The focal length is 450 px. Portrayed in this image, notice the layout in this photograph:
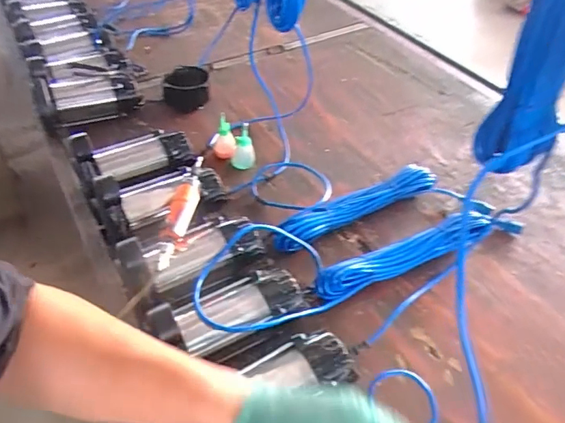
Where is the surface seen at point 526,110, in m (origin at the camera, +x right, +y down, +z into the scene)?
(0.247, -0.103, 0.475)

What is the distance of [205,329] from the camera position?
0.65 meters

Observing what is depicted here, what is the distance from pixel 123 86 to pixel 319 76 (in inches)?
19.73

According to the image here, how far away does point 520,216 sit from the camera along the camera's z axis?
0.91 metres

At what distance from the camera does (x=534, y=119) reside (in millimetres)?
488

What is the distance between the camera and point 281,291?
0.68 meters

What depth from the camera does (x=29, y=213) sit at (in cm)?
180.1

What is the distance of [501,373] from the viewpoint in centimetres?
71.2

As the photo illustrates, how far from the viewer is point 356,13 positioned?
4.777ft

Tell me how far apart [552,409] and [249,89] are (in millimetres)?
866

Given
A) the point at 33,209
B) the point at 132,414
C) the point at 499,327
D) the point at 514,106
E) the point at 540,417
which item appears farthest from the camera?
the point at 33,209

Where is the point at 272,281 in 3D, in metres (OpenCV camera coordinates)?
(-0.016, 0.107, 0.681)

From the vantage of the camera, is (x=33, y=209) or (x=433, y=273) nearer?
(x=433, y=273)

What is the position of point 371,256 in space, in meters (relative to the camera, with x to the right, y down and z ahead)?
(0.153, 0.078, 0.783)

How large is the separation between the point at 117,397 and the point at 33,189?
1.74 meters

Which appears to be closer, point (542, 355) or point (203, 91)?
point (542, 355)

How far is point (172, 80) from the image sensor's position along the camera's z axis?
1071 millimetres

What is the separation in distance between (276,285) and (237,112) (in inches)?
23.26

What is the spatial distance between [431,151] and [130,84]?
710 mm

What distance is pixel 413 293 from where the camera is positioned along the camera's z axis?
0.78 metres

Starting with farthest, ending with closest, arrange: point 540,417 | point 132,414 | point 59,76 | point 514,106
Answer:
point 59,76 → point 540,417 → point 514,106 → point 132,414

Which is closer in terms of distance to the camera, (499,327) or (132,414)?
(132,414)

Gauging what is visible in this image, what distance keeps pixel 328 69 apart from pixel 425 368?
79.8 cm
